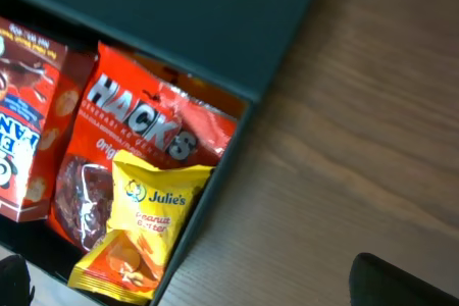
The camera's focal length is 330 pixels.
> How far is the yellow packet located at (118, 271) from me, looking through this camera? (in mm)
About 229 millimeters.
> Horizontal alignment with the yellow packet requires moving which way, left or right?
Left.
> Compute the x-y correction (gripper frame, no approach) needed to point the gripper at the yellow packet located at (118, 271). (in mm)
Left 46 millimeters, down 95 millimeters.
